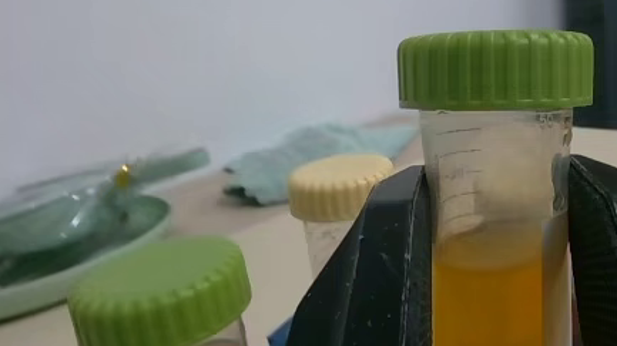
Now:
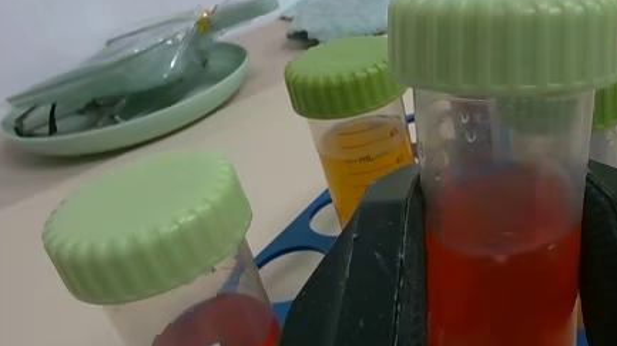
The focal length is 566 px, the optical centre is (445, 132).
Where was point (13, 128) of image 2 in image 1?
out of view
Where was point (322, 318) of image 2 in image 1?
on the gripper
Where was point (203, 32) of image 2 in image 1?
[120, 186]
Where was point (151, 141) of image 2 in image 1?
[27, 314]
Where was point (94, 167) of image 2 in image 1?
out of view
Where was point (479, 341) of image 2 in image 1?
moved
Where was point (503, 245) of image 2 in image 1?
moved
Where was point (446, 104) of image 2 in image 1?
moved
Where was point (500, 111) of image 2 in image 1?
moved
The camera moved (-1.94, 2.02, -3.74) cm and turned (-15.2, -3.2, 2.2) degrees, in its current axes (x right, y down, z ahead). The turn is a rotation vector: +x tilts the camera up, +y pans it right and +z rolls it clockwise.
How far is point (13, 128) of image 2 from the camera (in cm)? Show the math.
Same point in image 1: out of view, so can't triangulate
Depth ≈ 43.5 cm
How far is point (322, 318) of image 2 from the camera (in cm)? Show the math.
Same point in image 1: it moves with the camera, so can't triangulate
Depth ≈ 6.2 cm
